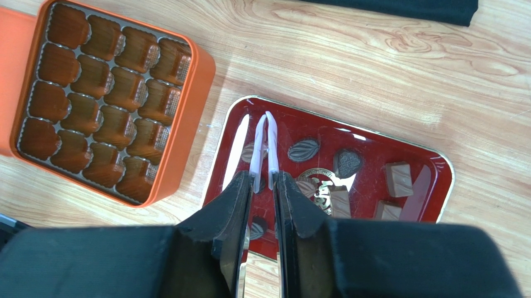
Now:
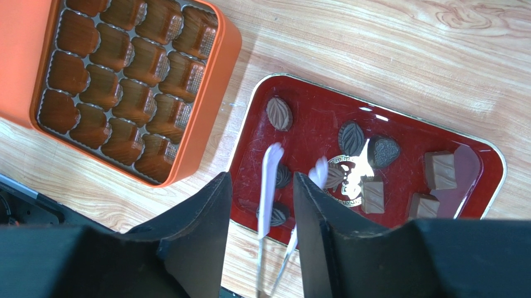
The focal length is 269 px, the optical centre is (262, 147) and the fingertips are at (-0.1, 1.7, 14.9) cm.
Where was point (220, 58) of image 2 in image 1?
[195, 83]
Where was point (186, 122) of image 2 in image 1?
[165, 143]
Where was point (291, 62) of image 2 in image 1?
[261, 85]
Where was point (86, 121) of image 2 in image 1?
[67, 146]
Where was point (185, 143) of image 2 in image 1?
[164, 164]
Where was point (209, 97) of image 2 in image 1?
[186, 119]
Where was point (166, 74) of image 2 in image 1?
[145, 100]
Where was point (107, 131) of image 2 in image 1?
[88, 156]
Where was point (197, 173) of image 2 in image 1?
[177, 192]
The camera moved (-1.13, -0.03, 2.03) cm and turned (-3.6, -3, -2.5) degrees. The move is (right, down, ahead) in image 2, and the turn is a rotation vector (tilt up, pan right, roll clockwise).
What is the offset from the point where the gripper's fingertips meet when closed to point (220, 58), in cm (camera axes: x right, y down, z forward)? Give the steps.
Match in image 1: (195, 83)
Lens distortion: small
With the camera's turn undone = (195, 83) rotated by (3.6, 3, 2.5) degrees = (212, 63)
Parallax in x = 212 - 220 = -8 px, too small to triangulate
Depth ≈ 25.2 cm
Right of the camera ≈ -3.9 cm
Down from the camera ≈ -8.5 cm
Offset = (right, down, depth) - fingertips = (-3.9, -8.5, 25.2) - (-0.1, 1.7, 14.9) = (-3.8, -10.2, 10.3) cm
Between the fingers? no
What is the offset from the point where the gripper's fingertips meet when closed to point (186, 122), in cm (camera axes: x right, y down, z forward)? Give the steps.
Match in image 1: (165, 143)
Lens distortion: small
With the camera's turn undone = (165, 143) rotated by (3.6, 3, 2.5) degrees = (181, 122)
Parallax in x = 181 - 186 = -5 px, too small to triangulate
Depth ≈ 30.2 cm
Right of the camera = (x - centre x) · depth / focal length = (186 - 262) · 30.2 / 269 = -8.5 cm
Down from the camera = (y - centre y) · depth / focal length = (122 - 147) · 30.2 / 269 = -2.8 cm
Offset = (right, down, depth) - fingertips = (-8.5, -2.8, 30.2) - (-0.1, 1.7, 14.9) = (-8.4, -4.5, 15.3) cm
Between the fingers? no
